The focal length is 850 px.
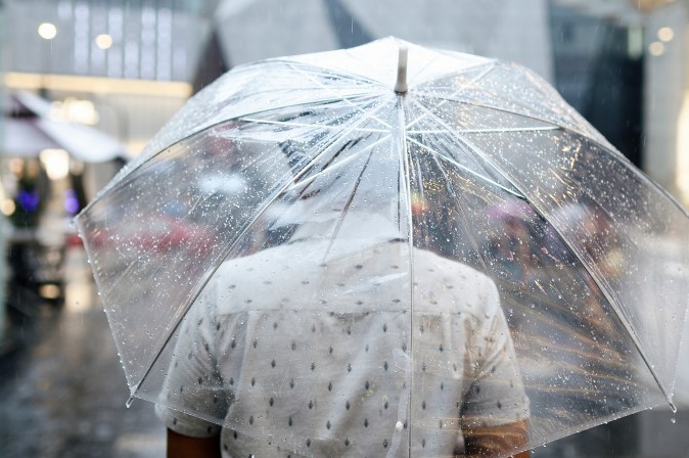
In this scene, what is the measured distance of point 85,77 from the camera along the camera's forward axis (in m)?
45.1

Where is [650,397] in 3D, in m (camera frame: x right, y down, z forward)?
(0.74, 0.41, 2.06)

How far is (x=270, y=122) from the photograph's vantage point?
6.83ft

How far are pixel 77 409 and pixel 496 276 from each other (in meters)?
6.16

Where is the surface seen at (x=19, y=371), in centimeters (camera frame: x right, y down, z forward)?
(-325, 142, 860)

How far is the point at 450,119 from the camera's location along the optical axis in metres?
2.01

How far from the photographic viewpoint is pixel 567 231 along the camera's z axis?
80.8 inches

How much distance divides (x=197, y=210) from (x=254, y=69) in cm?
52

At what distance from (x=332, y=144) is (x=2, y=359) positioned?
7847mm

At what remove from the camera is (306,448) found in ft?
5.67

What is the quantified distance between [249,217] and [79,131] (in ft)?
31.9

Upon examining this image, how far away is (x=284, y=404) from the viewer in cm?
174

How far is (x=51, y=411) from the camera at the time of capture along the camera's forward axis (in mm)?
7236

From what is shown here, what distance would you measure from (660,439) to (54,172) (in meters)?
29.7

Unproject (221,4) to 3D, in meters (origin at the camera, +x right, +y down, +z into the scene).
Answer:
(-5.63, -10.26, 38.56)

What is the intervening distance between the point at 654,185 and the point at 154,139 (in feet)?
4.58

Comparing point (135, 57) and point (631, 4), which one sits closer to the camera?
point (631, 4)

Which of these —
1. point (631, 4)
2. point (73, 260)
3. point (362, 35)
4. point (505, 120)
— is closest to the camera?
point (505, 120)

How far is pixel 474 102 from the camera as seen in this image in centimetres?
205

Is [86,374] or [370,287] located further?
[86,374]

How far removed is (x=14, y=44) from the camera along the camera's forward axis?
43695 millimetres

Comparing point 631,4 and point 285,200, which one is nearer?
point 285,200

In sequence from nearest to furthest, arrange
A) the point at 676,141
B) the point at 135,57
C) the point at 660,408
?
the point at 660,408
the point at 676,141
the point at 135,57
